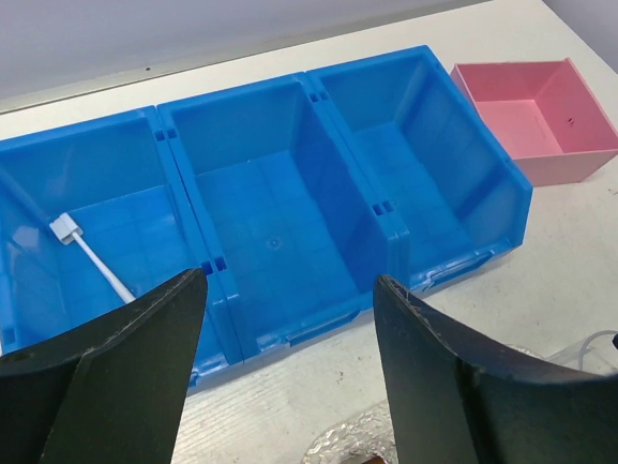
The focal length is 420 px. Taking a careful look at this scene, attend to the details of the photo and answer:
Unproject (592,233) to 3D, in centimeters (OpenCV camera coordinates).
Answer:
(35.3, 0.1, 52.4)

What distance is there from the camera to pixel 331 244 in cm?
46.5

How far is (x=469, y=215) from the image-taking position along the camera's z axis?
0.48m

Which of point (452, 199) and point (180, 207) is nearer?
point (180, 207)

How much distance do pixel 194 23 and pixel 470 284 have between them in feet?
1.58

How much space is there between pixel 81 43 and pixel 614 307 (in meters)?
0.71

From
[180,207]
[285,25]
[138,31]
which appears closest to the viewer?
[180,207]

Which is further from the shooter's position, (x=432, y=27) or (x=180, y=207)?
(x=432, y=27)

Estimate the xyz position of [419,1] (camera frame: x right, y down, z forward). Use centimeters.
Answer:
(18.6, -38.8, 70.7)

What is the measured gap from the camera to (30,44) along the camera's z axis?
1.590 ft

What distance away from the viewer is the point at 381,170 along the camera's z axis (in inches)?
20.49

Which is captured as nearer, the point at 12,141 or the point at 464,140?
the point at 12,141

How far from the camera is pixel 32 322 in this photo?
313mm

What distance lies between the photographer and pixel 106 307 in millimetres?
404

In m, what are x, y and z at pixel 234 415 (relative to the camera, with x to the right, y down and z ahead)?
(-0.068, 0.166, 0.379)

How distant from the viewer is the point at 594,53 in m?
0.69

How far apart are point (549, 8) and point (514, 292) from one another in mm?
599

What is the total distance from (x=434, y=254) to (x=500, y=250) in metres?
0.07

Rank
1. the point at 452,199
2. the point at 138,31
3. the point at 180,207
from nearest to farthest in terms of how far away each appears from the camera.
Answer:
the point at 180,207 < the point at 452,199 < the point at 138,31

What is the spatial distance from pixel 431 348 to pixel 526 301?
44.7 centimetres

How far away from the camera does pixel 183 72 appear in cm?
56.6

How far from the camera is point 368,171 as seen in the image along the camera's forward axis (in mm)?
382

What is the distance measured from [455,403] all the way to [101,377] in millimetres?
62
